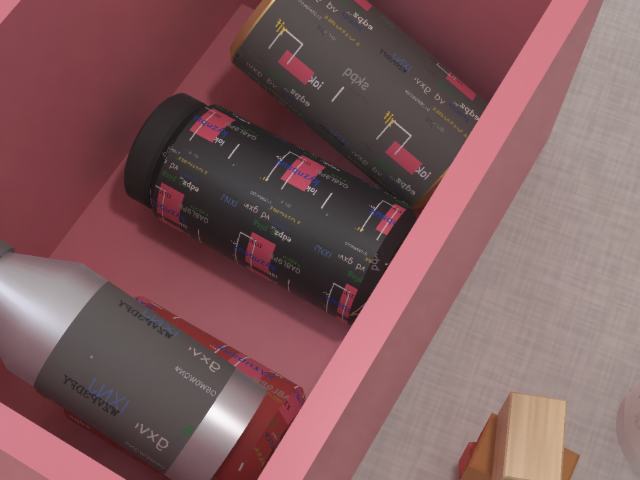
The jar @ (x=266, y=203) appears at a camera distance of 51.0 centimeters.
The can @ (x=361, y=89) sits 52.0 centimeters from the camera.
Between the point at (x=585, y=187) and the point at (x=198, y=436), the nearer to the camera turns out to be the point at (x=198, y=436).
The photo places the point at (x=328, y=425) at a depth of 35.9 centimeters.
